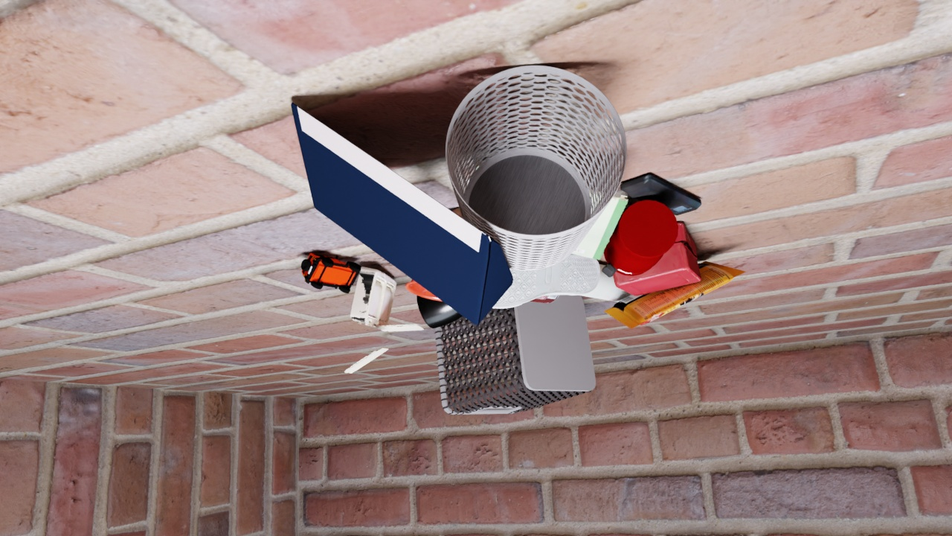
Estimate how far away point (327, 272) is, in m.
1.10
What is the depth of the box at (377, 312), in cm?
121.1
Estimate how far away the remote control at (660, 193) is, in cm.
92.9
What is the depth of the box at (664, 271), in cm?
114.2
